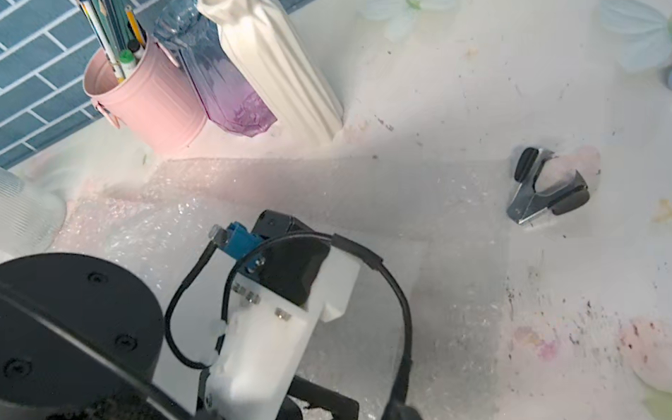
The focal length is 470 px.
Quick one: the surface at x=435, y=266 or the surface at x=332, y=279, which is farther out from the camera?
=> The surface at x=435, y=266
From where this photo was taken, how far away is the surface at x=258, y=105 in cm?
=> Roughly 50 cm
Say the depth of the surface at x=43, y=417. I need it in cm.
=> Roughly 13 cm
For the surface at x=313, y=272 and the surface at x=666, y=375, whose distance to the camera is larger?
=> The surface at x=666, y=375
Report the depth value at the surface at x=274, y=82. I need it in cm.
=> Roughly 41 cm
